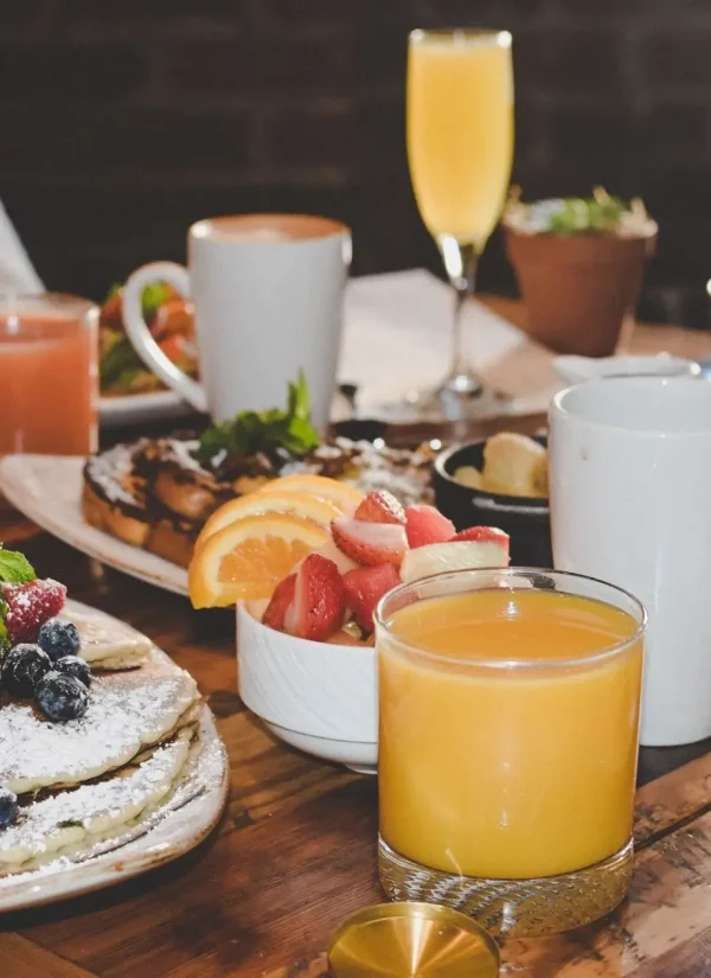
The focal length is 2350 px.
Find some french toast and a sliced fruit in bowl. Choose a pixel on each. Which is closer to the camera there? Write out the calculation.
French toast: pixel (198, 487), depth ≈ 98.0 cm
Sliced fruit in bowl: pixel (322, 599), depth ≈ 80.3 cm
Depths: 80.3 < 98.0
Closer to the camera: sliced fruit in bowl
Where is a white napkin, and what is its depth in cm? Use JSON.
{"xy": [424, 343], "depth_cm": 134.4}
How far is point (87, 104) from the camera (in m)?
1.73
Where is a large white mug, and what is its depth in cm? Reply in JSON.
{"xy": [254, 309], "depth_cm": 114.1}
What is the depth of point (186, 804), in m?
0.76
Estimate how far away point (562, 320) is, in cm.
131.2
